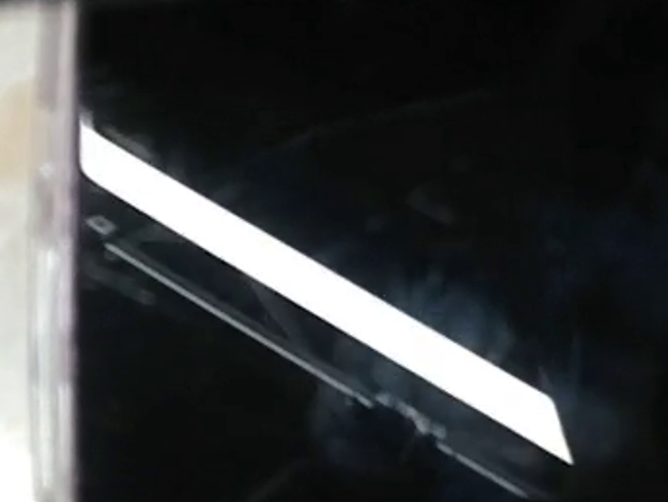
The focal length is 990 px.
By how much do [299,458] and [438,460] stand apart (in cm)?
1.6

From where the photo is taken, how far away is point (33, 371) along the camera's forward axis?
12.4 centimetres

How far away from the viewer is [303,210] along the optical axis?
4.41 inches

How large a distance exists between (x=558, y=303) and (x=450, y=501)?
2.4 cm

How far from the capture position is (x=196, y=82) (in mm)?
117

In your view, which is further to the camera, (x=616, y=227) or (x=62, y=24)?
(x=62, y=24)

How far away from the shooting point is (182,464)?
0.114 m

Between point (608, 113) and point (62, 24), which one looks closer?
point (608, 113)

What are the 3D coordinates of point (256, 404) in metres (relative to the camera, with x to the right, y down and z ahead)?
(-0.009, 0.017, 0.112)

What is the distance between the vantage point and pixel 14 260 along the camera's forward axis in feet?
0.415

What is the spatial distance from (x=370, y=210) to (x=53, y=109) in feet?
0.149

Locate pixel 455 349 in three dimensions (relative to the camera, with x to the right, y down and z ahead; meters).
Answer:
(0.013, 0.011, 0.107)

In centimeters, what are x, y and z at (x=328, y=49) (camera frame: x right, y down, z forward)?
(-0.1, -2.3, 11.2)

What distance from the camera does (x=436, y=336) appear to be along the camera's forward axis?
107mm

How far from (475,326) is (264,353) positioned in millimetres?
24

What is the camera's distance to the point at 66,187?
0.403 ft

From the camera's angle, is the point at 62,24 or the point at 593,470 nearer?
the point at 593,470

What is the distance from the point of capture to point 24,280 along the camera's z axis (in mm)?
126

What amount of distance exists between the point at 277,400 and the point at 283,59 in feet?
0.128

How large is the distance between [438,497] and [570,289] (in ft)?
0.087

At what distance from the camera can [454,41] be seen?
0.108 m
